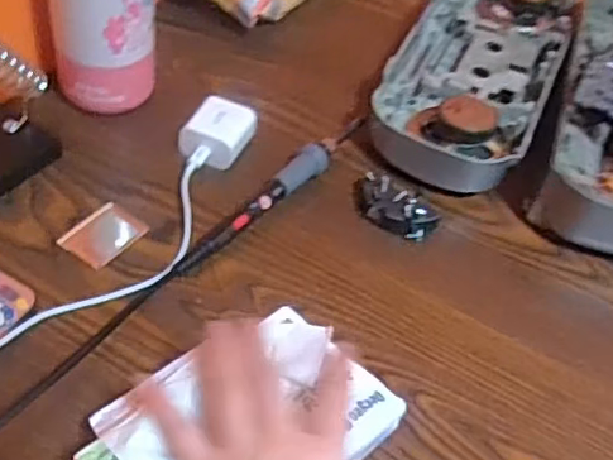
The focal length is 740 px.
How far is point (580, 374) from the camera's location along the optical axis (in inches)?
18.49

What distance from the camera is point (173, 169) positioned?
1.759 feet

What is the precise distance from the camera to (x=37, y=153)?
0.516 meters

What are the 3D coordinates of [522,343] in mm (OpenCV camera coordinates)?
(135, 73, 480)

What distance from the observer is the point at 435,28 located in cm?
68.3

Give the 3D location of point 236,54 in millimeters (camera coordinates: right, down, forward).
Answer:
(-61, -145, 650)

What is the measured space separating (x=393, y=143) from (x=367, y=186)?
46mm

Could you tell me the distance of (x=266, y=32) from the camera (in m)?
0.677

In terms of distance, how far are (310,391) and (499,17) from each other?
1.444 ft

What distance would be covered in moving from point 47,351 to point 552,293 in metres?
0.327

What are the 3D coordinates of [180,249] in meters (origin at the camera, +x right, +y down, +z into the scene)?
(-0.083, 0.013, 0.479)

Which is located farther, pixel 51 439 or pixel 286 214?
pixel 286 214

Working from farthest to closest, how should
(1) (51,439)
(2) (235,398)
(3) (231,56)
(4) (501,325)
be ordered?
(3) (231,56) → (4) (501,325) → (1) (51,439) → (2) (235,398)

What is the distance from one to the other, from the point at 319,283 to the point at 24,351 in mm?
191

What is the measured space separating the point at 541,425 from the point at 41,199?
13.81 inches

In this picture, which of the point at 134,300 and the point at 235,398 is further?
the point at 134,300

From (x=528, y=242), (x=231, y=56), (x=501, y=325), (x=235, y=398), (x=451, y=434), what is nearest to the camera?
(x=235, y=398)

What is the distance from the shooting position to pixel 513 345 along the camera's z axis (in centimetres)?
47.6

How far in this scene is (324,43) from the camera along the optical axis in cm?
68.1

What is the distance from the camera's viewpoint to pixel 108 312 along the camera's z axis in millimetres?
439

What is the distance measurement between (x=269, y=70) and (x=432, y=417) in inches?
13.25

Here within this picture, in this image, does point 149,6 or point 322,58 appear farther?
point 322,58

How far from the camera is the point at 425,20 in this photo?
680 millimetres
